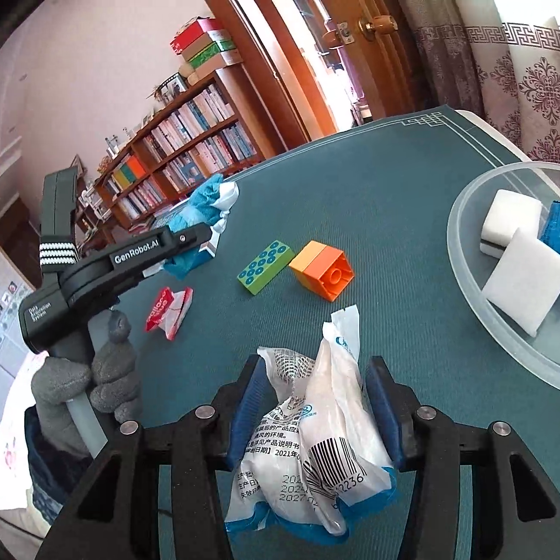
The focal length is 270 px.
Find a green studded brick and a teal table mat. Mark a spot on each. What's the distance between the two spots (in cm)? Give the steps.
Green studded brick: at (265, 267), depth ≈ 26.1 cm
Teal table mat: at (400, 194), depth ≈ 27.2 cm
Gap across the image ≈ 16.8 cm
Depth gap = 27.2 - 26.1 = 1.1 cm
Total distance = √(gap across the image² + depth gap²) = √(16.8² + 1.1²) = 16.8 cm
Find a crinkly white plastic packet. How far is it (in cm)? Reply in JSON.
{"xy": [314, 435], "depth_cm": 8.0}
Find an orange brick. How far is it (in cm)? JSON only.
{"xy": [322, 269], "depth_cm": 20.1}
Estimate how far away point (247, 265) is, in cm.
30.4
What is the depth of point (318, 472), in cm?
7.2
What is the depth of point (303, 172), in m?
0.404
